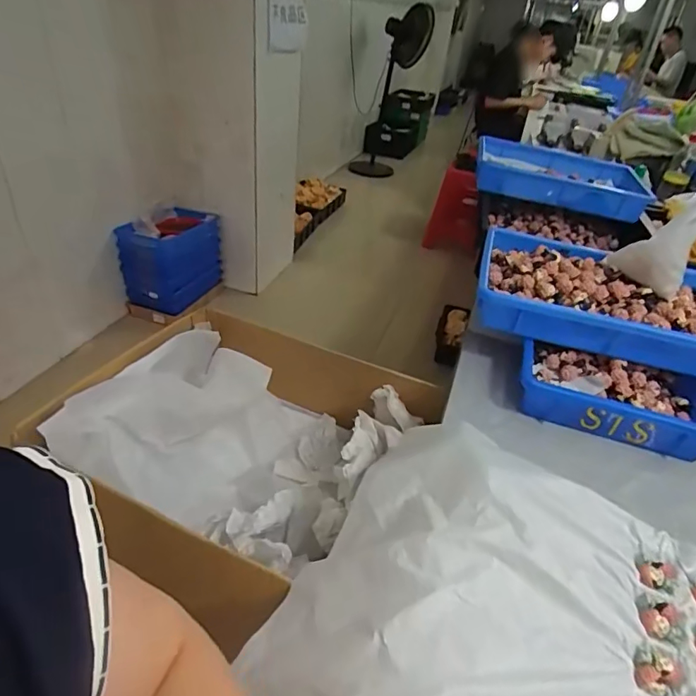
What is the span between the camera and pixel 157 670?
0.904 feet

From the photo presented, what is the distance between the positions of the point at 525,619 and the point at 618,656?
0.07 meters

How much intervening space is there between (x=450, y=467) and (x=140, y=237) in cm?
201.7

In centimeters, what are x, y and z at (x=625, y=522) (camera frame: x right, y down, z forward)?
(27.5, 17.4, 47.4)

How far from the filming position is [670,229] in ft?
2.12

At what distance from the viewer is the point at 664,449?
59.4cm

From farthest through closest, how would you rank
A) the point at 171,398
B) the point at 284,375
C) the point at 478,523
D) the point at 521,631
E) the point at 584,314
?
the point at 284,375, the point at 171,398, the point at 584,314, the point at 478,523, the point at 521,631

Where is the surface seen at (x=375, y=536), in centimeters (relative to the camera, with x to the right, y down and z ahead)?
(2.8, 18.7, 47.6)

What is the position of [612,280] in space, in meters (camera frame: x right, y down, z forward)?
(0.399, -0.102, 0.720)

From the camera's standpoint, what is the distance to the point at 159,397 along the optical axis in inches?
27.25

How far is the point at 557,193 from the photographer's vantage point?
103.6 centimetres

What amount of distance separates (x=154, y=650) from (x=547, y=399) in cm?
50.3

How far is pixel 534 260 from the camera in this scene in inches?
29.75

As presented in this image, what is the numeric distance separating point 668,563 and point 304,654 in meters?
0.34

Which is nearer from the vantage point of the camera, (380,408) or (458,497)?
(458,497)

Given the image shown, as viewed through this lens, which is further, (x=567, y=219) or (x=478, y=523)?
(x=567, y=219)

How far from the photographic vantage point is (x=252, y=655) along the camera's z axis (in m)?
0.40

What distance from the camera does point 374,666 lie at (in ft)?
1.15

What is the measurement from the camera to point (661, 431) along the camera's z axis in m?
0.58

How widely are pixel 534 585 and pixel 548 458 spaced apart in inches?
8.36

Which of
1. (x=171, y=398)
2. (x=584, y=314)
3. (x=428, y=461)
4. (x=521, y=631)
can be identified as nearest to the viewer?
(x=521, y=631)

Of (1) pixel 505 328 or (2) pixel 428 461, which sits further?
(1) pixel 505 328

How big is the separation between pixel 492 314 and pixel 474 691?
17.81 inches
